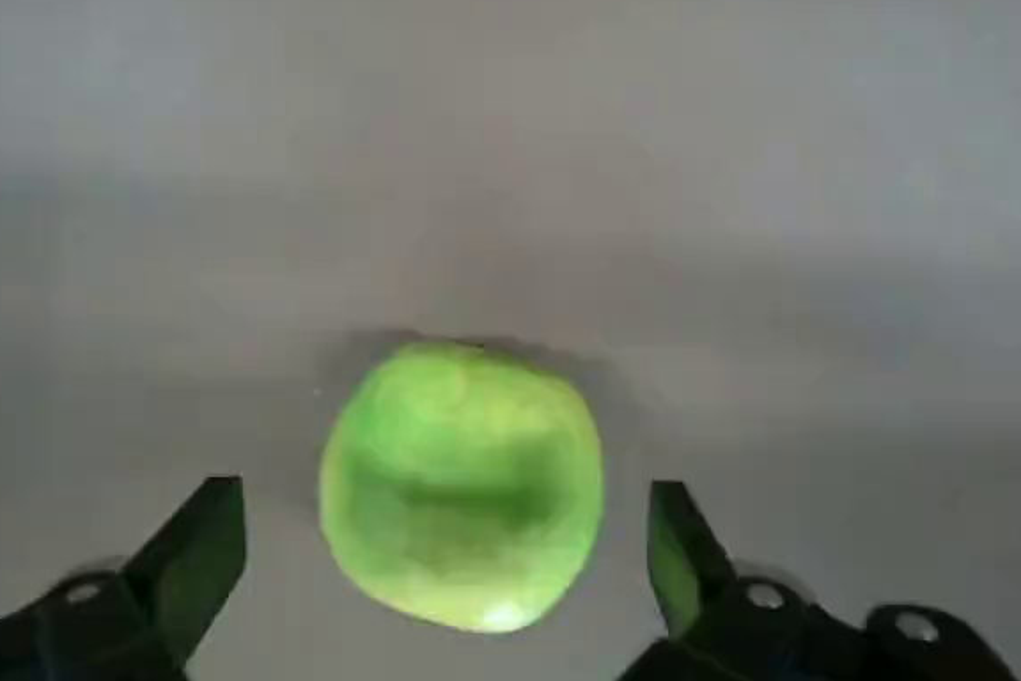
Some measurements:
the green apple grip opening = 7.9 centimetres
